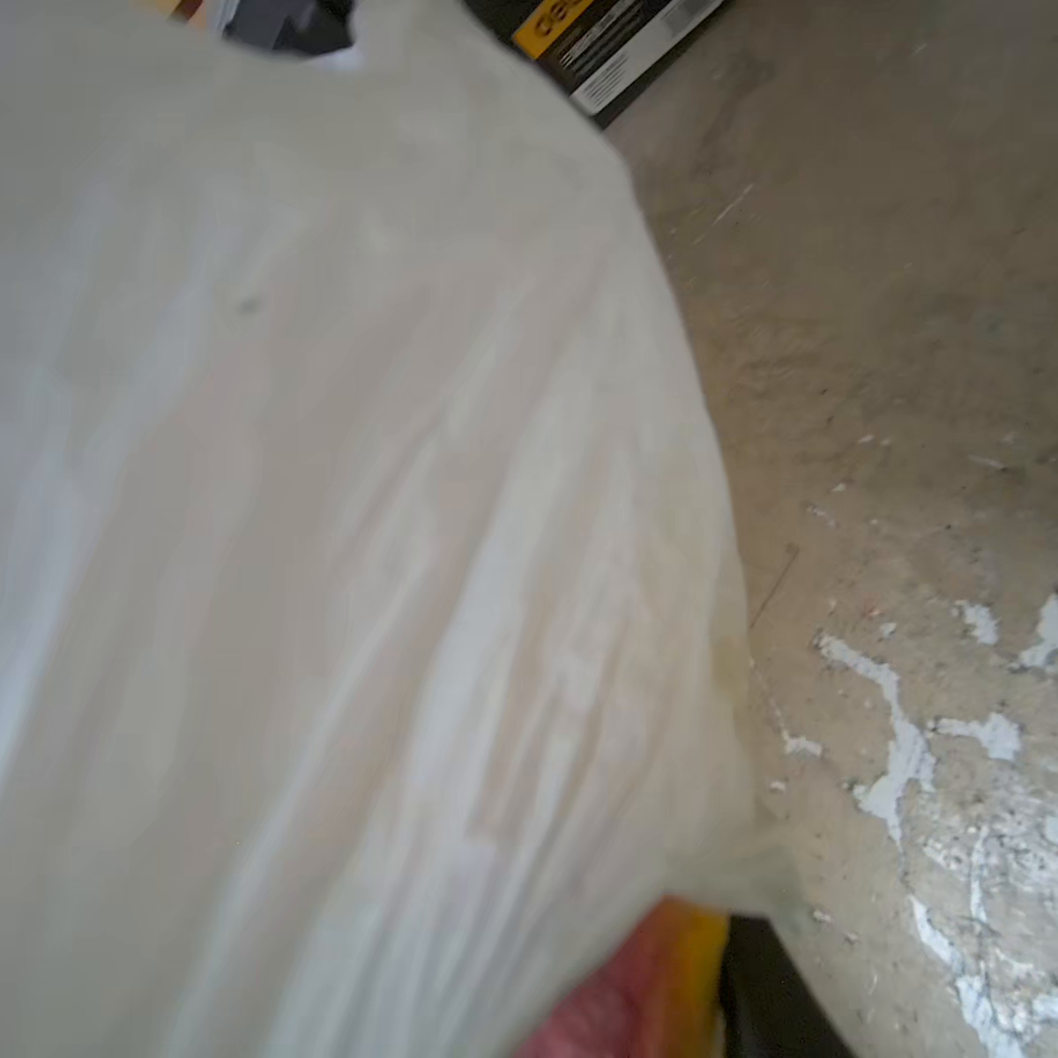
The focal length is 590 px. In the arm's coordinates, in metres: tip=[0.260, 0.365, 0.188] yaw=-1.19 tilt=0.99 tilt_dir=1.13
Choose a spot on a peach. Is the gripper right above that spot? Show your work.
Peach: pixel (631, 988)
Where the gripper would land: (908, 749)
Error right in the image ≈ 0.025 m, after correcting for the viewing angle (in raw pixels, the point is left of the landing spot)
Error up in the image ≈ -0.004 m
Image right, in the arm's axes = (cos(yaw), sin(yaw)) = (cos(-1.19), sin(-1.19)) = (0.372, -0.928)
Image up, in the arm's axes = (-sin(yaw), cos(yaw)) = (0.928, 0.372)
Move = error right × image right + error up × image up = 0.025 × (0.372, -0.928) + (-0.004) × (0.928, 0.372) = (0.006, -0.025) m
Goal = tip + move = (0.260, 0.365) + (0.006, -0.025) = (0.266, 0.340) m
Length of the move = √(0.006² + (-0.025)²) = 0.026 m
Lined up (within 0.02 m)? 0.026 ≥ 0.02, so no
